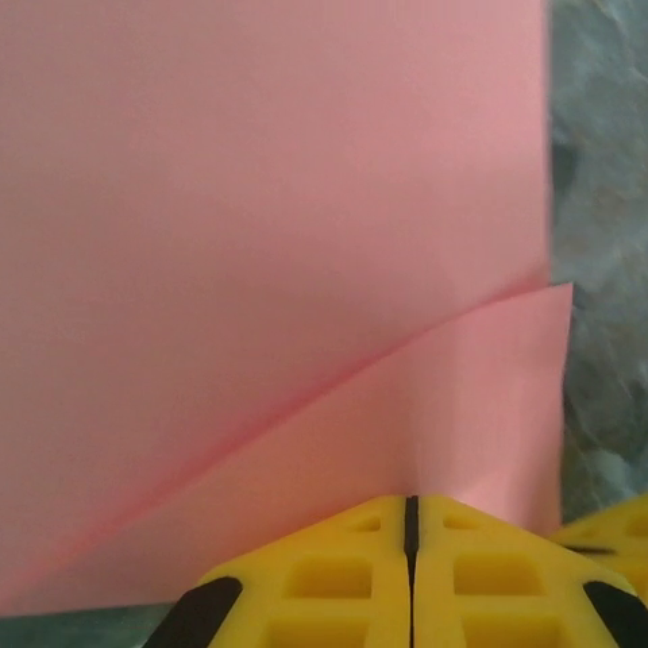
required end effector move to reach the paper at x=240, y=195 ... left: 2.1 centimetres, up: 5.8 centimetres and back: 0.3 centimetres
